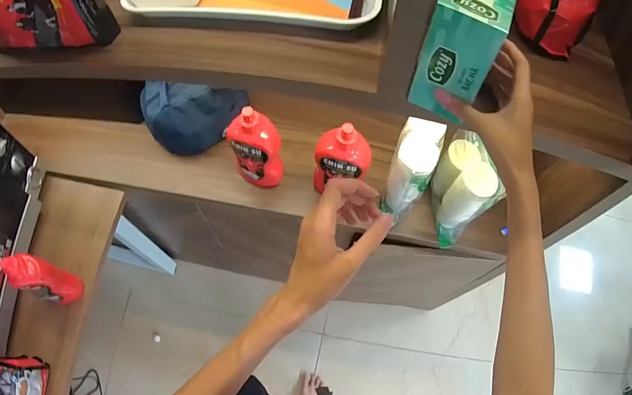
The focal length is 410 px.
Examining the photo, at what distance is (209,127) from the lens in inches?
33.76

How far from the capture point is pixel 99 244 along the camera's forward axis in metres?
0.81

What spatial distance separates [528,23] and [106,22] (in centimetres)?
57.3

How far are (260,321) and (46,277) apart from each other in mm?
529

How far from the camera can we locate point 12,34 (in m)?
0.45

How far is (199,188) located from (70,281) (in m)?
0.35

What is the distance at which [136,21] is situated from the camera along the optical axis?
1.590 feet

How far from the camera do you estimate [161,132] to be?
0.80 metres

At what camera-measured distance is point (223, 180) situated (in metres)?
0.91

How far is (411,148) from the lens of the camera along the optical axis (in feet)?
2.24

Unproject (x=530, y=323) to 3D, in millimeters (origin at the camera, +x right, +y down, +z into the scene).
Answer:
(219, 122, 353)

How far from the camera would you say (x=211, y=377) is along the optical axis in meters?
0.36

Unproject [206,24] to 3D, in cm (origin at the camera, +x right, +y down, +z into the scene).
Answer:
(-14.1, -23.3, 49.0)

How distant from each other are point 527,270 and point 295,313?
241 millimetres

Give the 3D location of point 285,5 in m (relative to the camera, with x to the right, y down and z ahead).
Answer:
(-0.038, -0.260, 0.501)

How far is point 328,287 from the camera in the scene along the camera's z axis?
379mm
